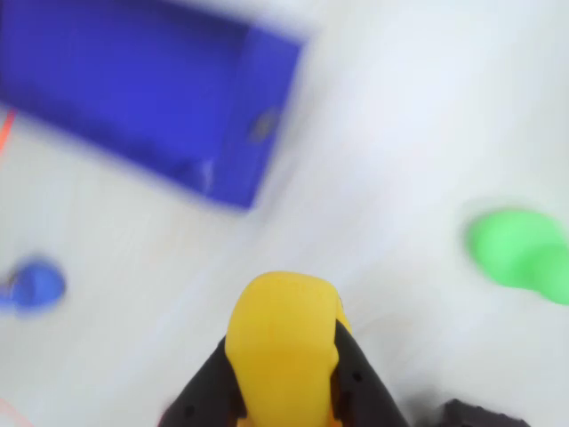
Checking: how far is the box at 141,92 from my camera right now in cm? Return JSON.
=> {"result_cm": 26}
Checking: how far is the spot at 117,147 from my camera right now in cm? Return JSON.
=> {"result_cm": 26}
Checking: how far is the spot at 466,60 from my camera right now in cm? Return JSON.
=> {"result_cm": 21}
